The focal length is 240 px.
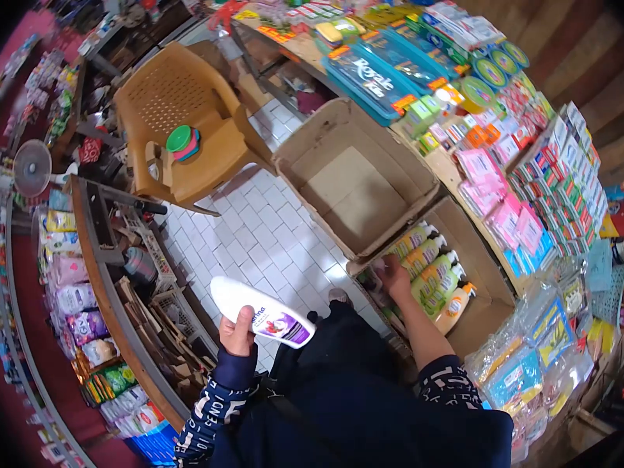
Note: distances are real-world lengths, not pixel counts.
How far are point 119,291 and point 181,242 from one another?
0.739 m

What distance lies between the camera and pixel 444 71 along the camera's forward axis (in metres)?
0.460

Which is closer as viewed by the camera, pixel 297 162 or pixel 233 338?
pixel 233 338

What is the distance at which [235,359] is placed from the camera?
290mm

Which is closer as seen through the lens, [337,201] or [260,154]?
[337,201]

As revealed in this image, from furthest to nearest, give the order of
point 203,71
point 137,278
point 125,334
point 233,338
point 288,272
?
1. point 288,272
2. point 137,278
3. point 203,71
4. point 125,334
5. point 233,338

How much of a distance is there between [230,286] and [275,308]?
7.1 cm

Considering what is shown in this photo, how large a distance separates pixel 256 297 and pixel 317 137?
1.724ft

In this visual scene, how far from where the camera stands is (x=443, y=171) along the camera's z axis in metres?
0.506

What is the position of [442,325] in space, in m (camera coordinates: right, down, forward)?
(0.404, 0.286, 0.622)

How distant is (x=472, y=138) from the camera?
1.405ft

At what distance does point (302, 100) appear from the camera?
113.4 centimetres

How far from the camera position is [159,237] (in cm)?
143.3

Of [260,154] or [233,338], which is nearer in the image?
[233,338]

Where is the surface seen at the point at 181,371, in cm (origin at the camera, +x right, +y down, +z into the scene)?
(-56.0, 58.3, 78.5)

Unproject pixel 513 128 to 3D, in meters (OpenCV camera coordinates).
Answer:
(0.562, -0.297, 0.440)

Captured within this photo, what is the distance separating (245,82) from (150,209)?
1121 millimetres

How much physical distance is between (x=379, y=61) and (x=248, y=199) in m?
1.103

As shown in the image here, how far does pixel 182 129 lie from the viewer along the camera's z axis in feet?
3.388

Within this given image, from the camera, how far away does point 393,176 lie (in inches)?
30.45

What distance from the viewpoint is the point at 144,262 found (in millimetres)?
997

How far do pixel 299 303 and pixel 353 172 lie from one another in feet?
2.572

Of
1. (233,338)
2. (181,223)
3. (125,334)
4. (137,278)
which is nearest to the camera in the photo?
(233,338)
